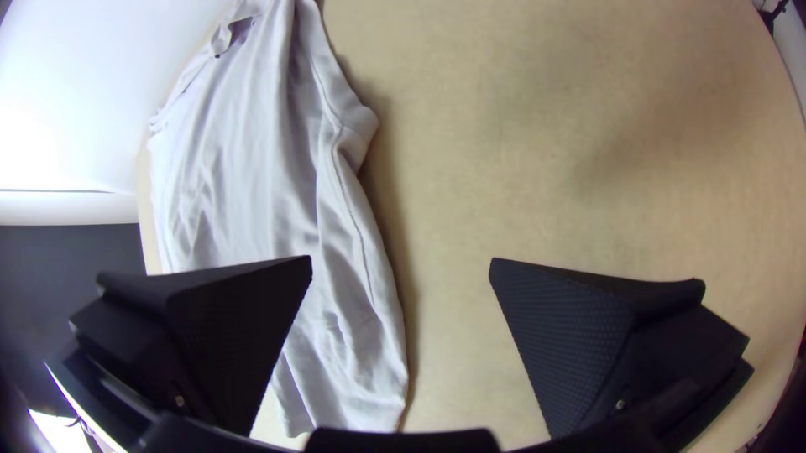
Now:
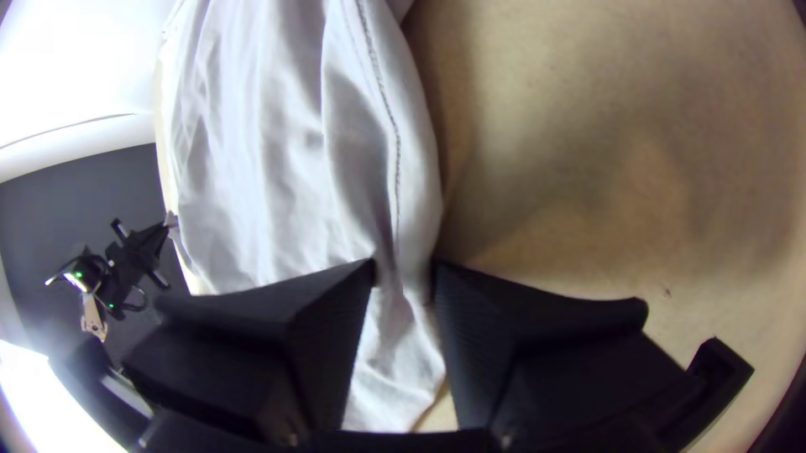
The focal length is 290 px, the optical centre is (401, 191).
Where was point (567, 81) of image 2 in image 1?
[444, 199]
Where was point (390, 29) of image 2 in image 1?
[353, 180]
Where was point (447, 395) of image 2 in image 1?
[413, 399]
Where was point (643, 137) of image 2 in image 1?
[488, 220]
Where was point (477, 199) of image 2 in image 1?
[406, 265]
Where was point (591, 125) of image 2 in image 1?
[458, 220]
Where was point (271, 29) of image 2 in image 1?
[277, 166]
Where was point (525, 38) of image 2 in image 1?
[422, 178]
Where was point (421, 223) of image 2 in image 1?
[377, 281]
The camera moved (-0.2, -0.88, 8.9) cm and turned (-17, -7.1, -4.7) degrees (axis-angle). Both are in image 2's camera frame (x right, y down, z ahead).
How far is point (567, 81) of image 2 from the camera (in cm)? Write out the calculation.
In image 1: (444, 199)
Lens distortion: too large to triangulate
Depth by eye ≈ 7.2 cm
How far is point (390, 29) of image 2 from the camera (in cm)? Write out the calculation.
In image 1: (353, 180)
Lens distortion: too large to triangulate
Depth by eye ≈ 8.3 cm
